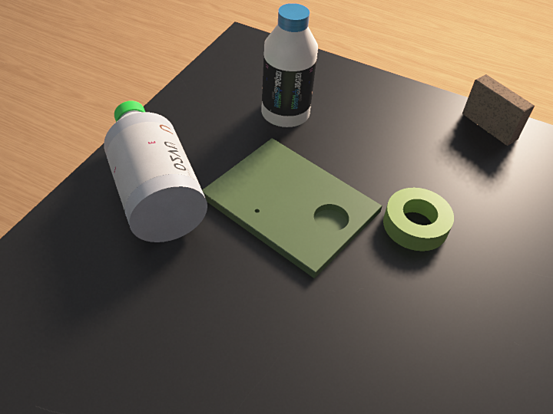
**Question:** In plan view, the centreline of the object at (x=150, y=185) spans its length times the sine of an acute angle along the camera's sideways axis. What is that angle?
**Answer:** 26 deg

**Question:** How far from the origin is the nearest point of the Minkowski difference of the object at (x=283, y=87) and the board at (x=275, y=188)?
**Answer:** 31 mm

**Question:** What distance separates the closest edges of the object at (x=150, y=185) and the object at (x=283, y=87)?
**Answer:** 110 mm

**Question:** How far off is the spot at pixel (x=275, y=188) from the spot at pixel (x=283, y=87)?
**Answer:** 110 mm

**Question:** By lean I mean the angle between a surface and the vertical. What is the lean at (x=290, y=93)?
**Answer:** 0 deg

